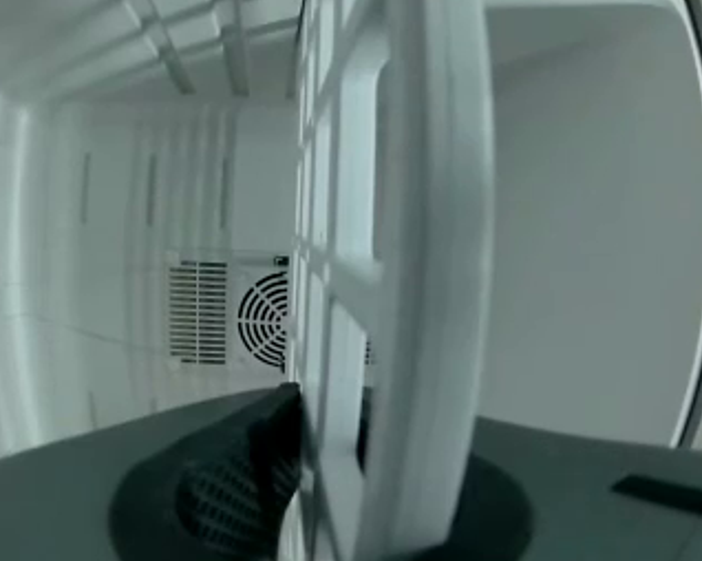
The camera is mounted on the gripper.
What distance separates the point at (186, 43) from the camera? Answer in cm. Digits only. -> 13.6
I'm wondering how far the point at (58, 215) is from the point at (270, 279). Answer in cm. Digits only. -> 19.0
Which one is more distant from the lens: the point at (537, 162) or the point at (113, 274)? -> point at (113, 274)
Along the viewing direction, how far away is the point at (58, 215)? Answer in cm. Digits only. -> 21.0
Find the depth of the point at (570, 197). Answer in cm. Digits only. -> 16.6
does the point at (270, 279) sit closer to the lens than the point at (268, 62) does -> no
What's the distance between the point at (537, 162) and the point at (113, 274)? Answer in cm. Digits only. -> 31.8
